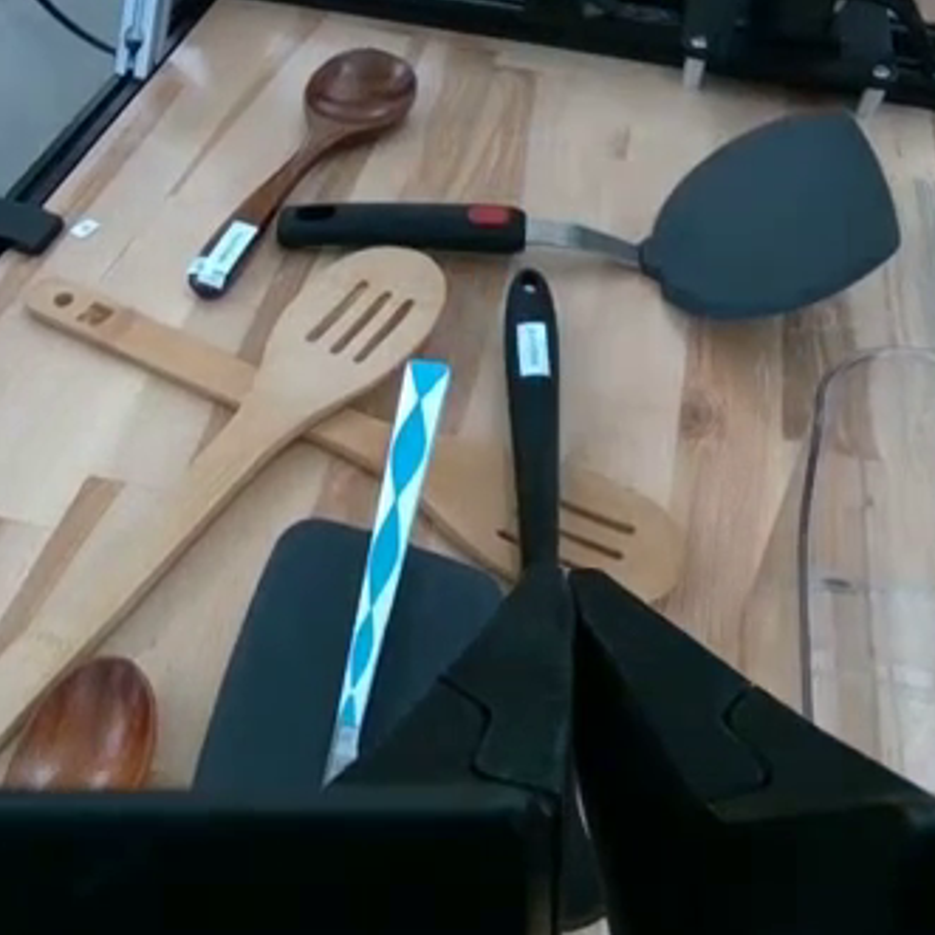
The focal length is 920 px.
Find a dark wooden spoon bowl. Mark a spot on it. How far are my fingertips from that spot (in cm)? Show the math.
Where the fingertips would meet: pixel (571, 603), depth: about 10.9 cm
Dark wooden spoon bowl: pixel (88, 735), depth: about 27.5 cm
Ahead = object depth - fingertip depth = 27.5 - 10.9 = 16.6 cm
Right of the fingertips: about -12.8 cm
Down from the fingertips: about 6.8 cm
Distance = sqrt(ahead^2 + right^2 + down^2) = sqrt(16.6^2 + (-12.8)^2 + 6.8^2) = 22.0 cm
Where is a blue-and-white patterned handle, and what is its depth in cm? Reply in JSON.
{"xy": [427, 374], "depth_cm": 30.6}
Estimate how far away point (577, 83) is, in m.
0.552
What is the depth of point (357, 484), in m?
0.358
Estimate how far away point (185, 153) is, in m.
0.486
